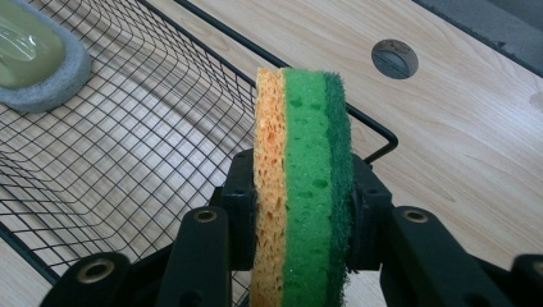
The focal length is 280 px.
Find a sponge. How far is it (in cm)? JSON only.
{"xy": [302, 131], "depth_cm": 7.6}
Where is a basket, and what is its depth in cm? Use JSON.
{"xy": [115, 160], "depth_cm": 22.5}
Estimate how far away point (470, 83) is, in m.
0.283
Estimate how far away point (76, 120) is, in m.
0.234
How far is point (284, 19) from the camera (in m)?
0.288
